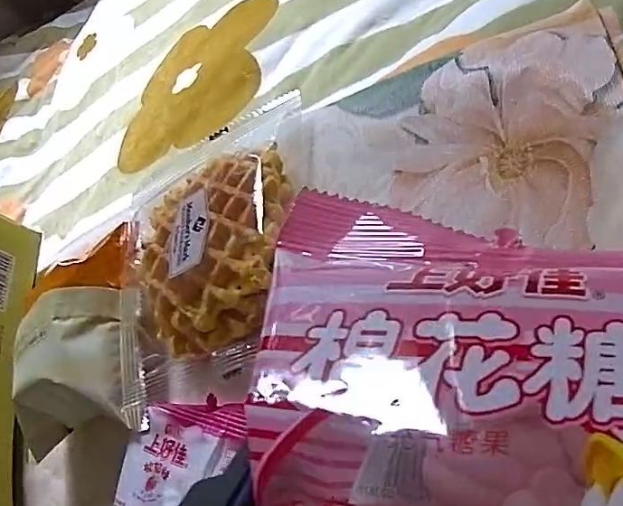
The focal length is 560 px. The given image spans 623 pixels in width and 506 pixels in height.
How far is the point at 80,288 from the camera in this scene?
232mm

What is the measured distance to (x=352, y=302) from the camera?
99mm

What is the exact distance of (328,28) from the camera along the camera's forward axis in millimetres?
547

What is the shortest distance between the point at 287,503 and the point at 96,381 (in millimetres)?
148

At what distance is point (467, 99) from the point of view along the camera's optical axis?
0.590 feet

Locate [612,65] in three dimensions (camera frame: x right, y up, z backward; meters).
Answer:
(0.088, 0.060, -0.145)

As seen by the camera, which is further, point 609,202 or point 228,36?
point 228,36

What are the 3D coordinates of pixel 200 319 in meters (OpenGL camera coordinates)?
(-0.040, -0.023, -0.195)

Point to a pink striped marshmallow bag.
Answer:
[502,476]

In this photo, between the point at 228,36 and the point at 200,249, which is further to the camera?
the point at 228,36

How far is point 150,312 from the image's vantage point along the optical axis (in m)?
0.224

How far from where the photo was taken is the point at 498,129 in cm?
16.8

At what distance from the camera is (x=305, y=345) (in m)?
0.100

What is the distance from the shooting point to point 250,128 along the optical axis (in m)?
0.231

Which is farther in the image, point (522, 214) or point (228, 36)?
point (228, 36)

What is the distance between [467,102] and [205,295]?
11.2 centimetres

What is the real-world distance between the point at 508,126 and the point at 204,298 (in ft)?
0.388

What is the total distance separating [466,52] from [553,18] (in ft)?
0.116
